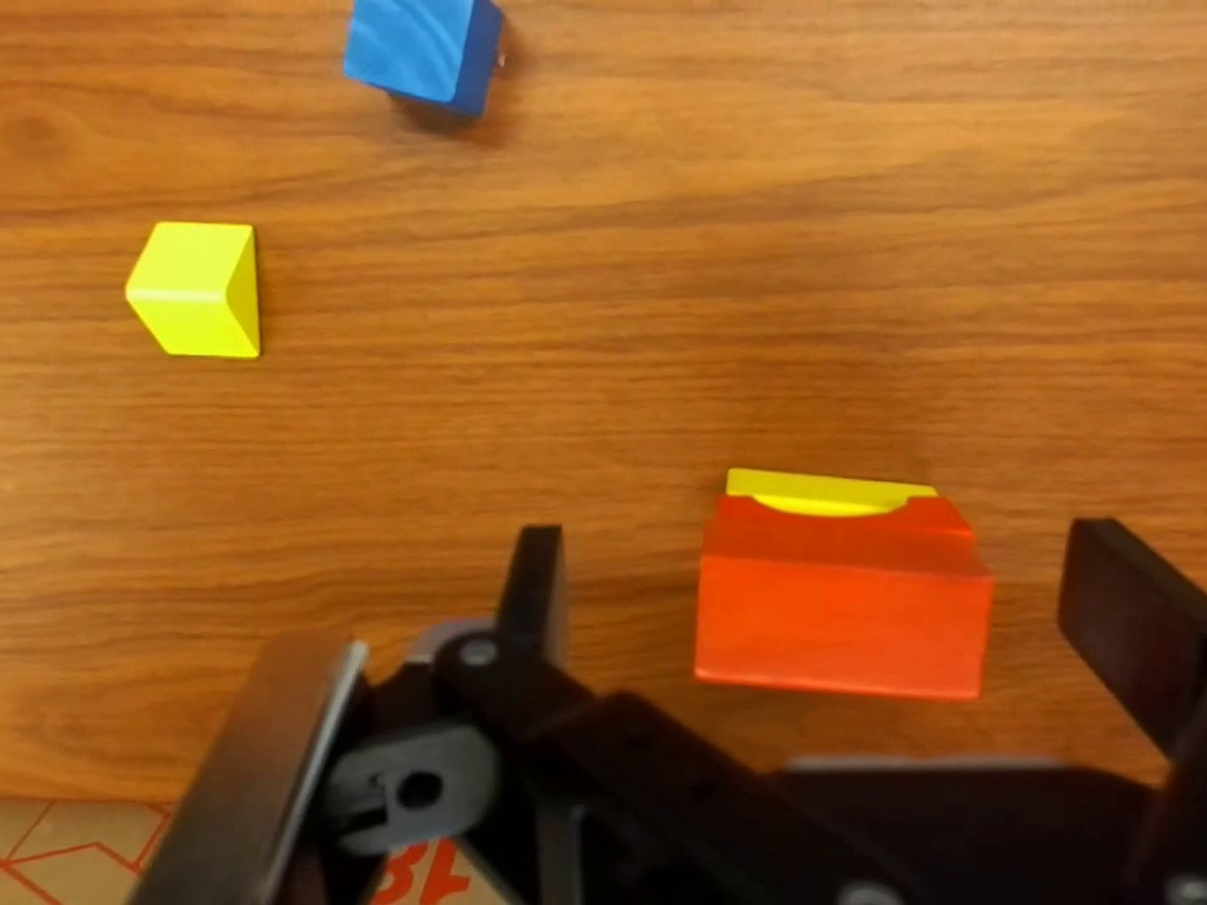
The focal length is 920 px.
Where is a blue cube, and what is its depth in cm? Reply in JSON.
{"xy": [424, 49], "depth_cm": 23.6}
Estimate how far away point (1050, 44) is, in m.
0.252
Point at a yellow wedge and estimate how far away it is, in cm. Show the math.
Location: (192, 290)
Edge pixels: (192, 223), (192, 356)
Span in the image = 356 − 223 = 133 px
Actual span ≈ 4.0 cm
Distance from the camera = focal length × actual span / span in the image = 920 × 4.0 / 133 = 27.7 cm
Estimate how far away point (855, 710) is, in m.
0.303
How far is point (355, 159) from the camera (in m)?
0.273
